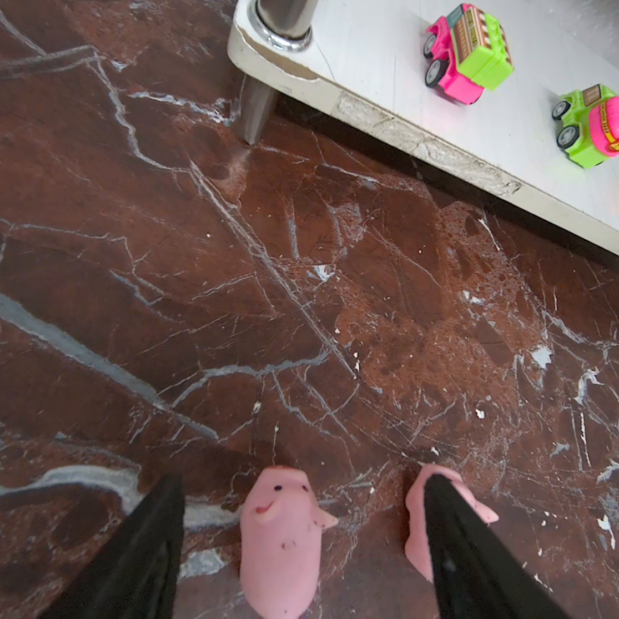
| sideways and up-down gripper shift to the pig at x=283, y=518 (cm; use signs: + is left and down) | (0.8, 4.6) |
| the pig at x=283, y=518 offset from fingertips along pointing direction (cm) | 2.6 |
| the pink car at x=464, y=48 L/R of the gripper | right |
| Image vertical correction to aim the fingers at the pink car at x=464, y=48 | up |
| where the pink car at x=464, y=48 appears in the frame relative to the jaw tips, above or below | above |
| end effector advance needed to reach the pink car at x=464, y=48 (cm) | 14.9 |
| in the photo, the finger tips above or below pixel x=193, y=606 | above |
